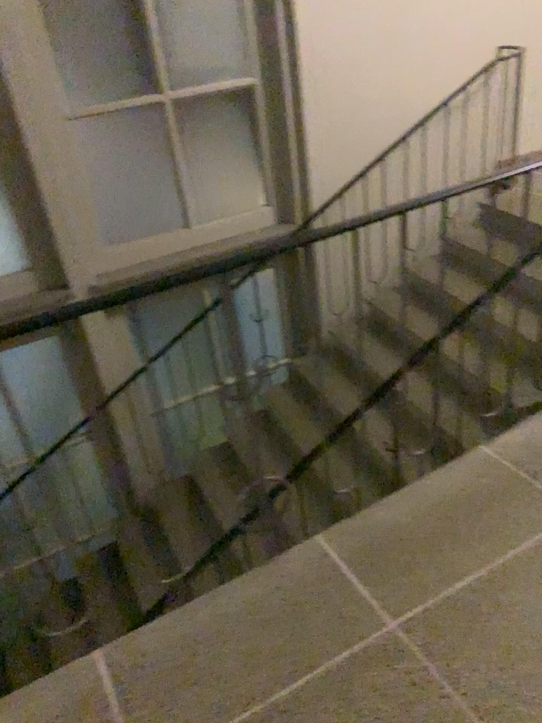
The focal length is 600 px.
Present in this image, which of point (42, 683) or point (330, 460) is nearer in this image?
point (42, 683)

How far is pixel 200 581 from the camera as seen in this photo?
365 centimetres

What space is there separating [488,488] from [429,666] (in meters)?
0.64

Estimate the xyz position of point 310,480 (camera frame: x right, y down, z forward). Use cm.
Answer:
(19, 57, 274)

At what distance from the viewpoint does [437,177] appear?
4621 mm

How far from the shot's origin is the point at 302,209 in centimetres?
426

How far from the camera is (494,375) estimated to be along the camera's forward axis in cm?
331

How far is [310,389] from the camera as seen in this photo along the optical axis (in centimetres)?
415

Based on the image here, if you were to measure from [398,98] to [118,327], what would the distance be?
8.38 feet

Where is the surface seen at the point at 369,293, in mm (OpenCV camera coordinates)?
(735, -440, 4430)

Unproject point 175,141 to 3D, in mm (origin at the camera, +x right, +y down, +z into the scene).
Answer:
(-615, -1379, 3916)

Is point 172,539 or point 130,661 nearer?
point 130,661

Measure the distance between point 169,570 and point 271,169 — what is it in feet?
9.06

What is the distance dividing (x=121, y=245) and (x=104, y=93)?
0.92 metres

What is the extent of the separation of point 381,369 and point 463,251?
1.00m

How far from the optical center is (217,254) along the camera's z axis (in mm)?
4055

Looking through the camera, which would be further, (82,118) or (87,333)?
(87,333)

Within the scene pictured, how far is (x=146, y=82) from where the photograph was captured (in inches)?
146

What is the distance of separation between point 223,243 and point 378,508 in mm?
2794

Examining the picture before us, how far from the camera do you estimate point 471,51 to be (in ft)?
14.3

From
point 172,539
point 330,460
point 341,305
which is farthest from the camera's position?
point 341,305

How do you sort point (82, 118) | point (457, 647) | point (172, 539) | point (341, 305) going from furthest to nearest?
point (341, 305), point (172, 539), point (82, 118), point (457, 647)

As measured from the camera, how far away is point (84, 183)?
3.73 metres
